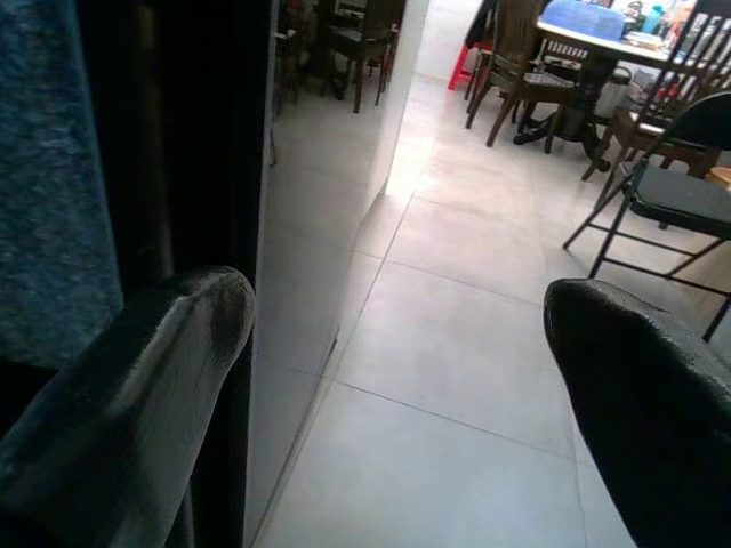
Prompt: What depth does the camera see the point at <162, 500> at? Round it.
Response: 7 cm

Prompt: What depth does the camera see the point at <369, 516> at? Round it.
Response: 84 cm

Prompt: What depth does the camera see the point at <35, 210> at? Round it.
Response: 23 cm

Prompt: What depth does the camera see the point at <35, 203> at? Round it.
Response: 23 cm

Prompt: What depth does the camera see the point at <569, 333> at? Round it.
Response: 9 cm

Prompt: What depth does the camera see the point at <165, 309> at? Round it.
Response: 7 cm

